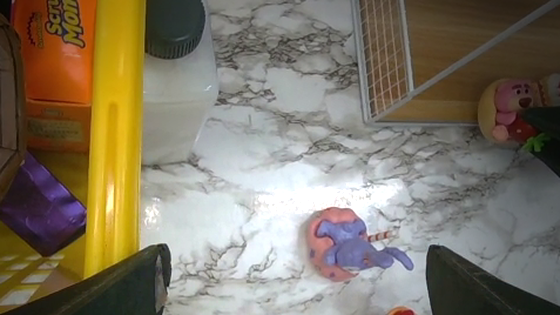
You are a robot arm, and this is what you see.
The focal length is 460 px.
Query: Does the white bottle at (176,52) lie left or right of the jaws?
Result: Left
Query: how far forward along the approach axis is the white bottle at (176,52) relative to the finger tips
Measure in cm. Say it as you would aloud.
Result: Eleven centimetres
